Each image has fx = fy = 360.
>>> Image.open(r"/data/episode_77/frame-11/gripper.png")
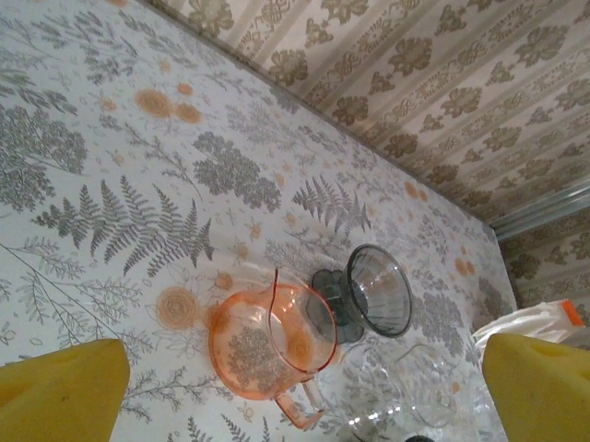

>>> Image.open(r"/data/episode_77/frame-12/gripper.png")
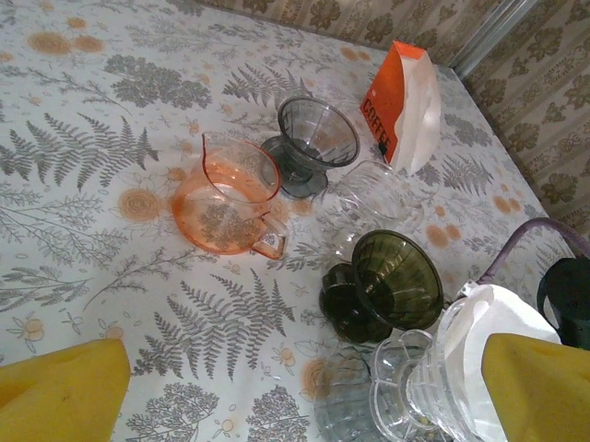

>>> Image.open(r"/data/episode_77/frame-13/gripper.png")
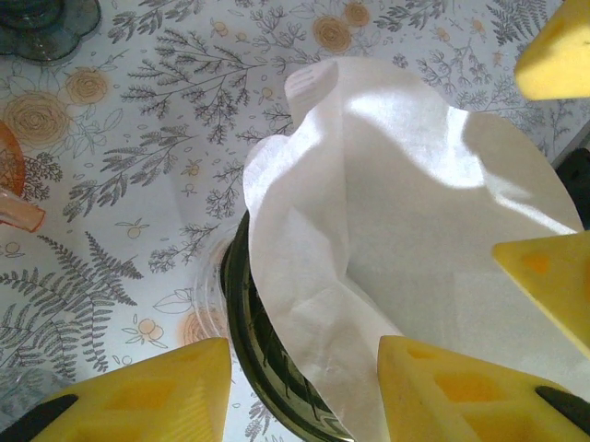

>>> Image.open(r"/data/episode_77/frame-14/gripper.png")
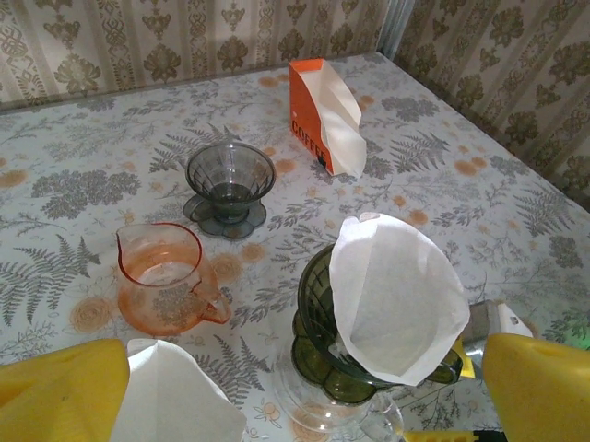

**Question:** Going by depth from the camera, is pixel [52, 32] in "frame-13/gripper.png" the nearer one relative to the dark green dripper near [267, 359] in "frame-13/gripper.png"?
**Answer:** No.

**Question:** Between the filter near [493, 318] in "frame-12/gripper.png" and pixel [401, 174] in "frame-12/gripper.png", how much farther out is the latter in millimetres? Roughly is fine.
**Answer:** 356

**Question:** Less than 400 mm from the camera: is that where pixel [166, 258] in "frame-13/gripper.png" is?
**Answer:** Yes.

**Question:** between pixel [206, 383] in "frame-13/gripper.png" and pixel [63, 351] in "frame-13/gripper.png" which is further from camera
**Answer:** pixel [63, 351] in "frame-13/gripper.png"

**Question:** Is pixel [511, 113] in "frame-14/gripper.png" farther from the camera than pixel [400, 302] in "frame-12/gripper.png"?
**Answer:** Yes.

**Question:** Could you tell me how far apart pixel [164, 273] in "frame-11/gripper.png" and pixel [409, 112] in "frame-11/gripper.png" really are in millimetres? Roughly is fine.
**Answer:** 525

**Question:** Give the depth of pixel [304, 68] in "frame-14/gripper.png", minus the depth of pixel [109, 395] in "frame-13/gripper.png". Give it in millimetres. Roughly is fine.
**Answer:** 461

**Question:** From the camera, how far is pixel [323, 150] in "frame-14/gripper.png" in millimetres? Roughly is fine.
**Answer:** 549

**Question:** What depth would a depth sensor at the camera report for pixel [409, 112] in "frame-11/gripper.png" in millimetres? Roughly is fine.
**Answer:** 659

